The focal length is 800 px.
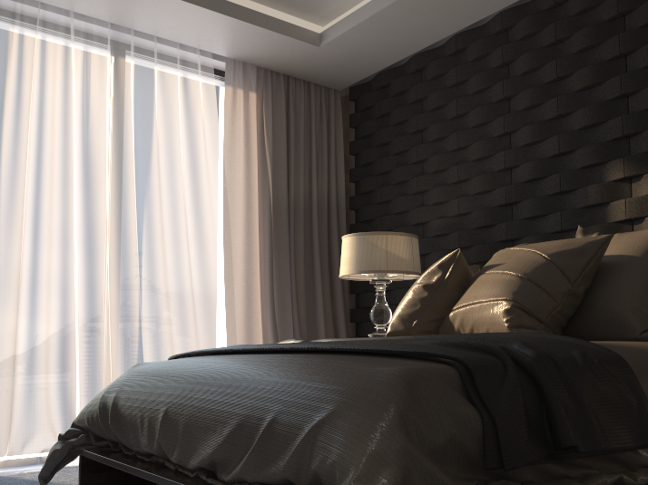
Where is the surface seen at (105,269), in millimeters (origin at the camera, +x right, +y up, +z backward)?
(-1207, -155, -4600)

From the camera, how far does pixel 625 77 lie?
3659 millimetres

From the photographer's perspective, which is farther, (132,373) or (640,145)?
(640,145)

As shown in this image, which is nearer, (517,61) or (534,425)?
(534,425)

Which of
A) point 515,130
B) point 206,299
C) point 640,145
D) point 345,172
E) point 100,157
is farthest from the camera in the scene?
point 345,172

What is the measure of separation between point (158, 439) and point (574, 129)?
2.63 m

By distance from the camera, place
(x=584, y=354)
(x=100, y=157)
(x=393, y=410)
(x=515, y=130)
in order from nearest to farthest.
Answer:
(x=393, y=410) < (x=584, y=354) < (x=515, y=130) < (x=100, y=157)

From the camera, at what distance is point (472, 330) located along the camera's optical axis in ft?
9.57

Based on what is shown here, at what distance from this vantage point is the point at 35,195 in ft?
14.7

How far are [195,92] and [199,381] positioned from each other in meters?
3.16

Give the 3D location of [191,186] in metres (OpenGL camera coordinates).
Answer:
(-0.81, 0.35, -5.11)

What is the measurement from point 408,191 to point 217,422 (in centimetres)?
329

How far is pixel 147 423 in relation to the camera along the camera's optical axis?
8.05ft

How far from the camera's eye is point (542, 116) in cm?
415

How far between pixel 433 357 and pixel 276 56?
3.81 meters

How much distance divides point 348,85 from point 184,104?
126cm

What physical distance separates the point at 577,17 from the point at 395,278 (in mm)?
1751

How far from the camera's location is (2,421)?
4191 millimetres

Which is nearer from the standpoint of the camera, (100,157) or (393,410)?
(393,410)

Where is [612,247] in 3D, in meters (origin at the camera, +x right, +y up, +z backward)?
(1.07, -0.02, -2.89)

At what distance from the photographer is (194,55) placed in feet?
17.0

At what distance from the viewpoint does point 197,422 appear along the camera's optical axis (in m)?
2.14

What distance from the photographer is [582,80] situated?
12.8ft
